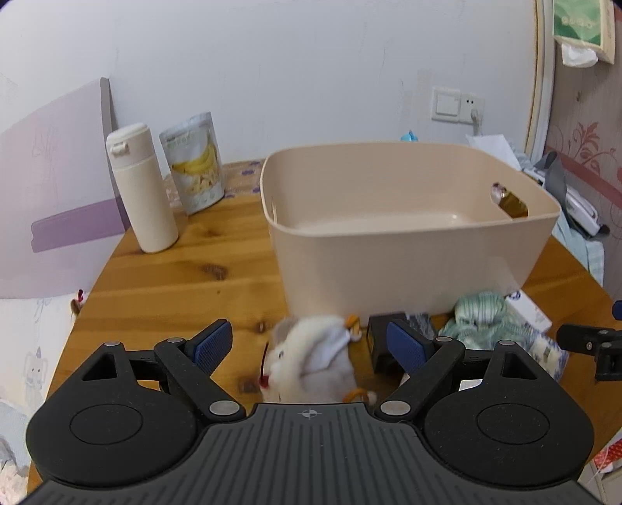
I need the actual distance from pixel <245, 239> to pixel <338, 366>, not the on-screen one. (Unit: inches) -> 9.4 in
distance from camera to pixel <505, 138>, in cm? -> 68.9 cm
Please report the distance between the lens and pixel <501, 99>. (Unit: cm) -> 61.2 cm
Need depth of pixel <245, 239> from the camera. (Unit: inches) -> 15.4 in
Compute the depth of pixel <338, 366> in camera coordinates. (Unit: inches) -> 8.1 in
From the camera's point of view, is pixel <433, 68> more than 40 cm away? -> yep
